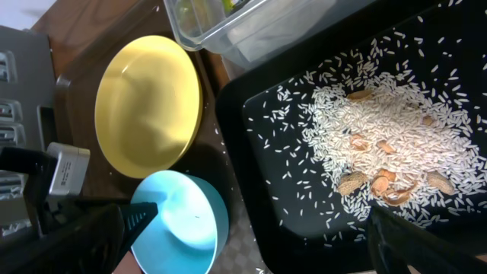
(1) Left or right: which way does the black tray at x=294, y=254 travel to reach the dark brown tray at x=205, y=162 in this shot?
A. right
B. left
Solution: B
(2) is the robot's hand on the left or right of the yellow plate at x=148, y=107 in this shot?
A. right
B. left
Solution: A
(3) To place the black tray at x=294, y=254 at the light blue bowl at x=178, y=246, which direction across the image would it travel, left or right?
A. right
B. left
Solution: B
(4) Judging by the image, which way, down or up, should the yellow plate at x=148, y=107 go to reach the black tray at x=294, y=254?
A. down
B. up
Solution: A
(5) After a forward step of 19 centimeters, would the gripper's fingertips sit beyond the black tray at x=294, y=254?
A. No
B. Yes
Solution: B
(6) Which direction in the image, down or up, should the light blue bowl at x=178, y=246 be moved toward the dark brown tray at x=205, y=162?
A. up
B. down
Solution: A
